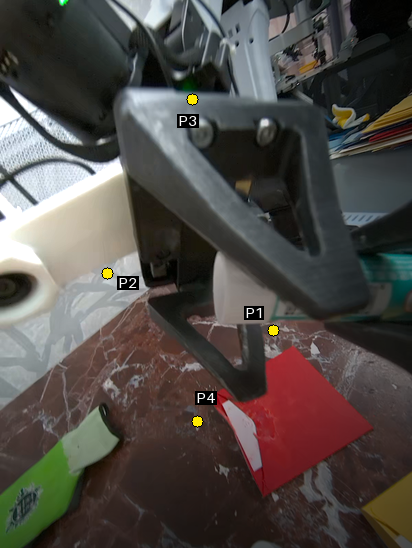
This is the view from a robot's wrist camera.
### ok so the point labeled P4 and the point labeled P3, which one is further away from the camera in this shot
The point labeled P4

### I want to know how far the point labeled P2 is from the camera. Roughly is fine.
About 606 mm

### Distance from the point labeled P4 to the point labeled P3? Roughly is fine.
About 306 mm

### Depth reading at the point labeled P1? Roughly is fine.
About 326 mm

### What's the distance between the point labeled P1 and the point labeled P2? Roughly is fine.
About 442 mm

